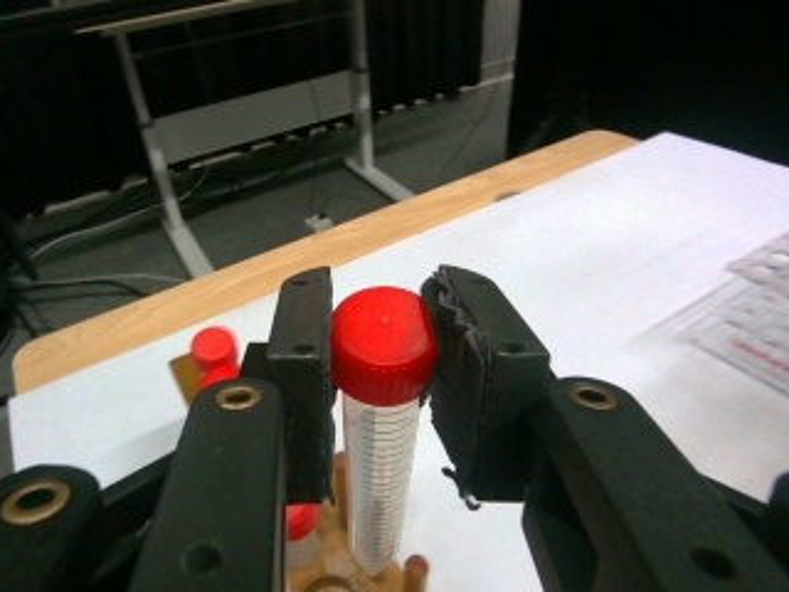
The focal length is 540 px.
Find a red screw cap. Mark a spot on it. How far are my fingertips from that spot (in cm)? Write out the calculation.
Where the fingertips would meet: at (378, 332), depth ≈ 11.4 cm
Red screw cap: at (385, 344), depth ≈ 8.7 cm
Forward = object depth - fingertip depth = 8.7 - 11.4 = -2.7 cm
Right of the fingertips ≈ -0.1 cm
Down from the fingertips ≈ 0.0 cm
Total distance = sqrt(forward^2 + right^2 + down^2) = sqrt((-2.7)^2 + (-0.1)^2 + 0.0^2) = 2.7 cm
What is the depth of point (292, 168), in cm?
215.7
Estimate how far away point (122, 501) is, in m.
0.066
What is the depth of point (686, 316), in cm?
42.2
